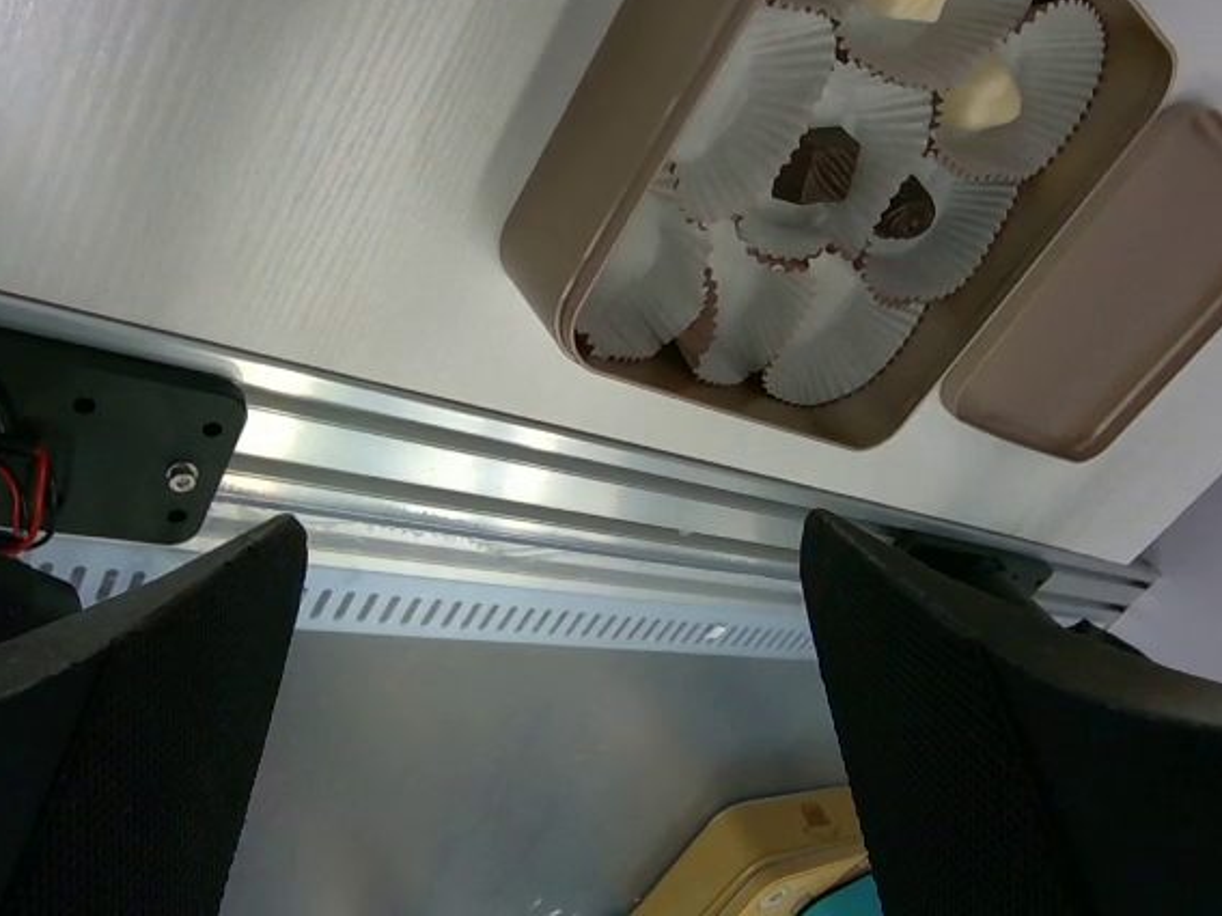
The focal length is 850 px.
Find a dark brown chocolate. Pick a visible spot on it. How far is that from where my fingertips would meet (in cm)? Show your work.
Where the fingertips would meet: at (543, 509), depth ~ 14.9 cm
Dark brown chocolate: at (815, 177), depth ~ 31.6 cm
Ahead = object depth - fingertip depth = 31.6 - 14.9 = 16.7 cm
Right of the fingertips ~ 10.0 cm
Down from the fingertips ~ -10.3 cm
Distance = sqrt(ahead**2 + right**2 + down**2) = sqrt(16.7**2 + 10.0**2 + (-10.3)**2) = 22.0 cm
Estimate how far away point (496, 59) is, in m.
0.261
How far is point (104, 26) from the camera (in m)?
0.217
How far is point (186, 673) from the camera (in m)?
0.102
